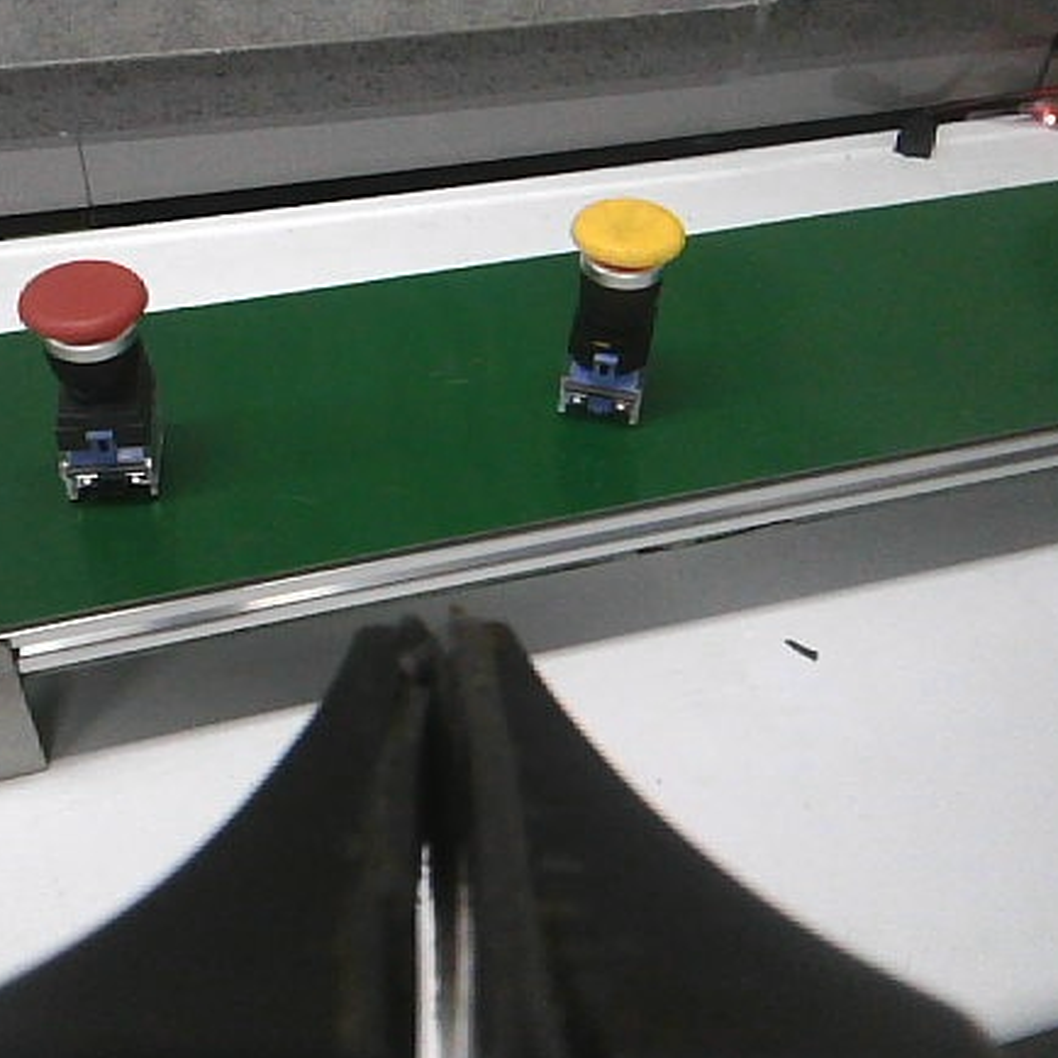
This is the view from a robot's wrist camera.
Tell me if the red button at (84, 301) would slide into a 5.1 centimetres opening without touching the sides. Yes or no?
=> yes
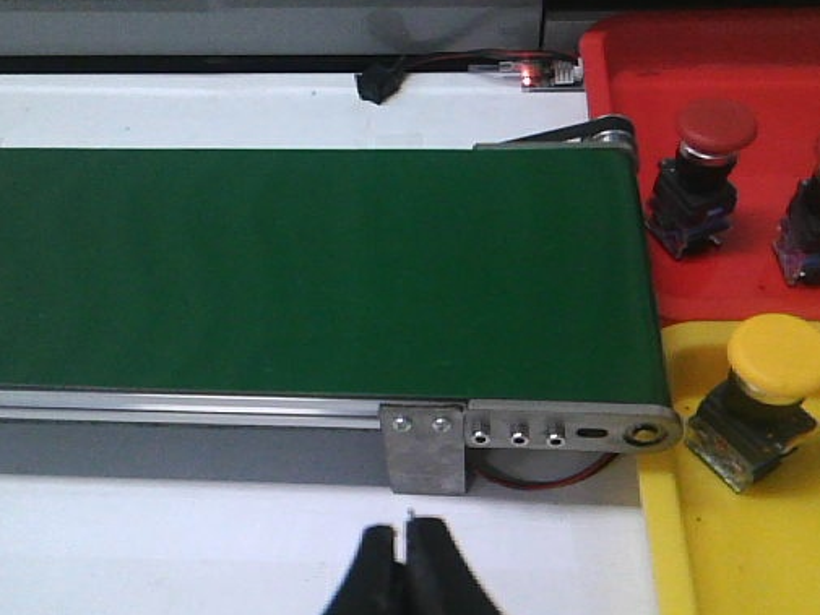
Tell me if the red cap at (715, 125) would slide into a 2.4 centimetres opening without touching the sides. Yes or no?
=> no
